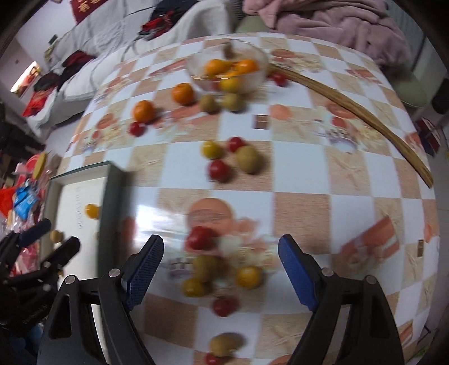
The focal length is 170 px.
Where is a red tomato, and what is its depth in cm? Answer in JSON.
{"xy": [200, 237], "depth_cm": 15.6}
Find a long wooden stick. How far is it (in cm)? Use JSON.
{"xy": [332, 94], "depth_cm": 19.3}
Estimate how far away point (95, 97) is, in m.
0.338
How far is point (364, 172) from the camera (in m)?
0.160
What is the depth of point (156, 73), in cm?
29.8
